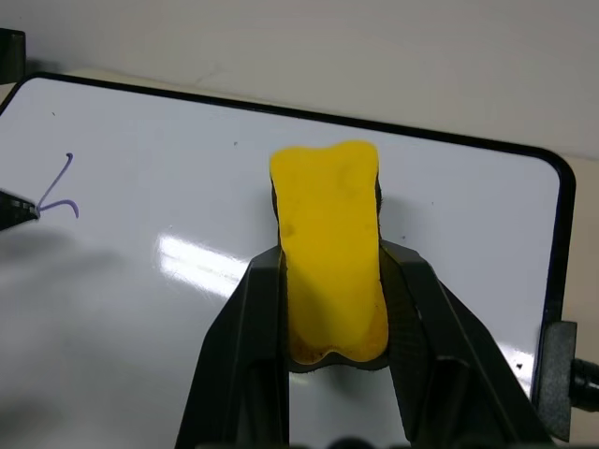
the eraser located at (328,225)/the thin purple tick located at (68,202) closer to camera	the eraser
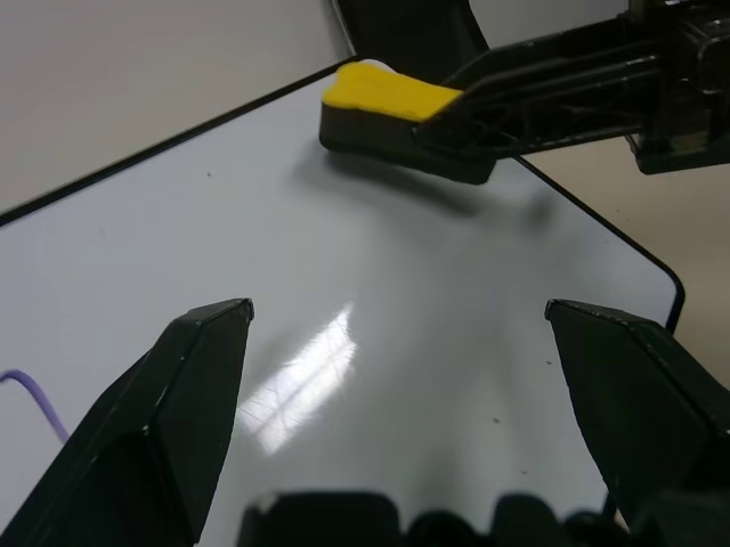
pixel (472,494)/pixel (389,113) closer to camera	pixel (472,494)
